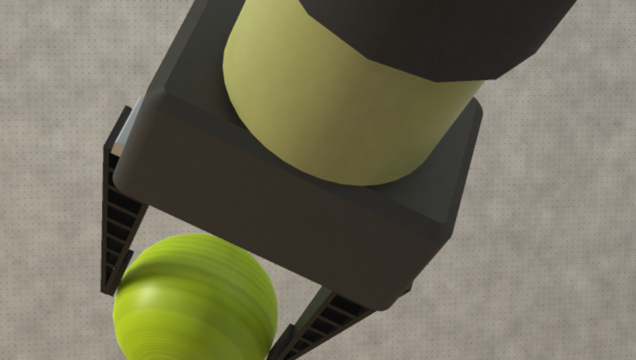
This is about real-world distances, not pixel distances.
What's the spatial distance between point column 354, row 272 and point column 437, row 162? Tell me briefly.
Straight line: 3.9 cm.
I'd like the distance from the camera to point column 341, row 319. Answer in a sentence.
The depth is 39.7 cm.
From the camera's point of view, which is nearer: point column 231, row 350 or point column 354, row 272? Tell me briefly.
Closer: point column 354, row 272
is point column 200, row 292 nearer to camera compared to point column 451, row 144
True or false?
false
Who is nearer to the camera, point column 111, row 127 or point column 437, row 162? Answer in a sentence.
Point column 437, row 162 is closest.
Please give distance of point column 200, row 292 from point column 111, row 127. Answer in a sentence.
I'd say 204.1 cm.
